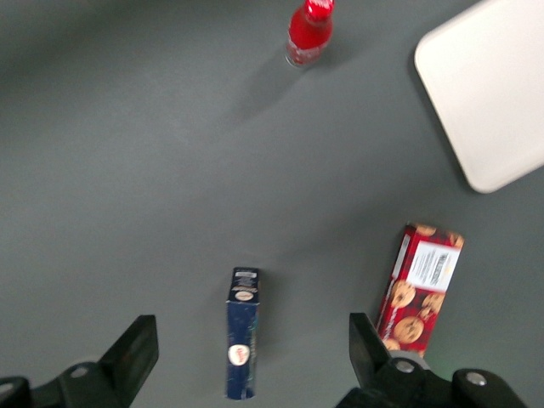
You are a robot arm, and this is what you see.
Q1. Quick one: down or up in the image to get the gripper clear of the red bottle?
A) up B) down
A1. B

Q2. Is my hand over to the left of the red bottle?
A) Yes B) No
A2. A

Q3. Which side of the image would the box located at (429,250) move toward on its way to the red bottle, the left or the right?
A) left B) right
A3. A

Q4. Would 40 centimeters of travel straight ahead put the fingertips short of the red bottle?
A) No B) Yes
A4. A

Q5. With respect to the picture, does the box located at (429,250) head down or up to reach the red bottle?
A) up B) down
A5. A

